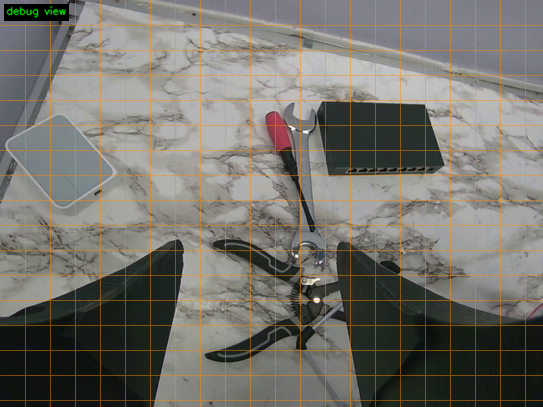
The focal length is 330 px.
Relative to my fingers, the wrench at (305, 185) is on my right.
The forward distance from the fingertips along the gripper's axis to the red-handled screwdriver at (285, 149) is 243mm.
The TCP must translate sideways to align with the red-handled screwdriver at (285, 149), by 21mm to the right.
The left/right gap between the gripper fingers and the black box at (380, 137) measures 148mm to the right.
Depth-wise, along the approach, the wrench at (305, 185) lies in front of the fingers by 205mm.
